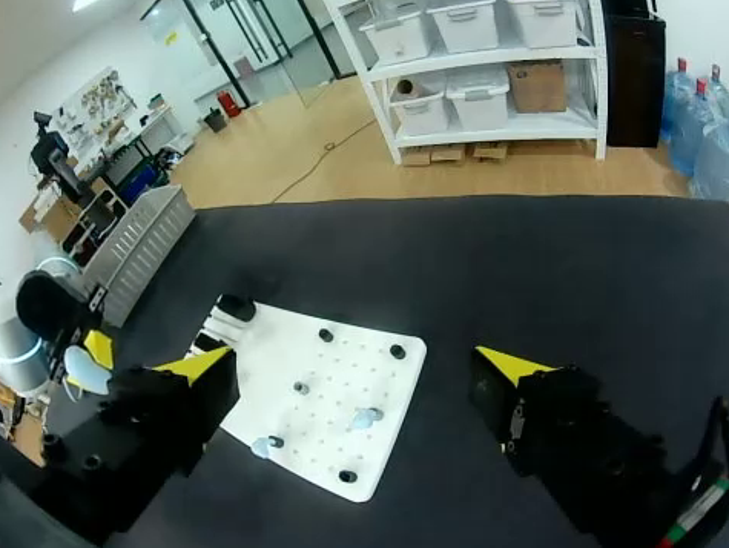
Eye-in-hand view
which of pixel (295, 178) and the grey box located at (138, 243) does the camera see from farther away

pixel (295, 178)

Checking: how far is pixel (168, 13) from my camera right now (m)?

2.63 m

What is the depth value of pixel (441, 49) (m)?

1.20 m

